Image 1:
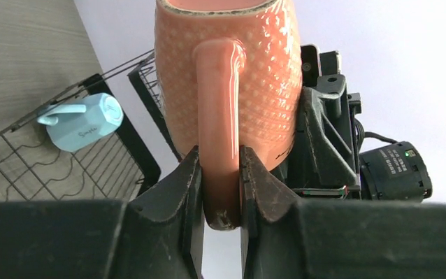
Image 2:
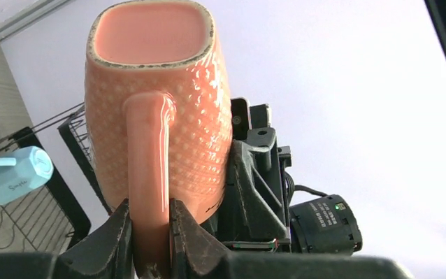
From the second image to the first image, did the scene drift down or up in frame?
up
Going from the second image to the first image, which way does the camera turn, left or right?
left
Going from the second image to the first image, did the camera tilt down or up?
down
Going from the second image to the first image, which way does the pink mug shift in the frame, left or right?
right
